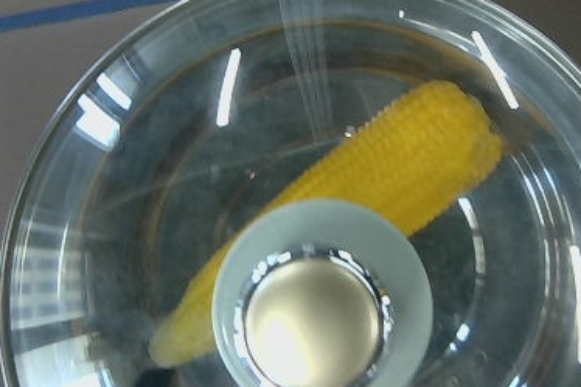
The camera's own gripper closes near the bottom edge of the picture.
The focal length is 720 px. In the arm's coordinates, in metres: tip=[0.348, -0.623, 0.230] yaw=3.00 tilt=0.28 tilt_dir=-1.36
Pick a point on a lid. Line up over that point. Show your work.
Lid: at (477, 331)
Where the gripper would land: (399, 348)
Error right in the image: about 0.031 m
Error up in the image: about -0.012 m (measured in the arm's xy plane; from this camera angle, the point appears above the landing spot)
Image right, in the arm's axes = (cos(yaw), sin(yaw)) = (cos(3.00), sin(3.00)) = (-0.990, 0.141)
Image up, in the arm's axes = (-sin(yaw), cos(yaw)) = (-0.141, -0.990)
Move = error right * image right + error up * image up = 0.031 * (-0.990, 0.141) + (-0.012) * (-0.141, -0.990) = (-0.029, 0.016) m
Target = tip + move = (0.348, -0.623) + (-0.029, 0.016) = (0.319, -0.607) m
Distance to move = sqrt((-0.029)^2 + 0.016^2) = 0.033 m
Lined up before moving (within 0.02 m)? 0.033 >= 0.02, so no
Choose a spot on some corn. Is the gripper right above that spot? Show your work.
Corn: at (427, 146)
Where the gripper would land: (399, 348)
Error right in the image: about 0.012 m
Error up in the image: about 0.066 m
Image right, in the arm's axes = (cos(yaw), sin(yaw)) = (cos(3.00), sin(3.00)) = (-0.990, 0.141)
Image up, in the arm's axes = (-sin(yaw), cos(yaw)) = (-0.141, -0.990)
Move = error right * image right + error up * image up = 0.012 * (-0.990, 0.141) + 0.066 * (-0.141, -0.990) = (-0.021, -0.064) m
Target = tip + move = (0.348, -0.623) + (-0.021, -0.064) = (0.327, -0.687) m
Distance to move = sqrt((-0.021)^2 + (-0.064)^2) = 0.067 m
Lined up (within 0.02 m)? 0.067 >= 0.02, so no
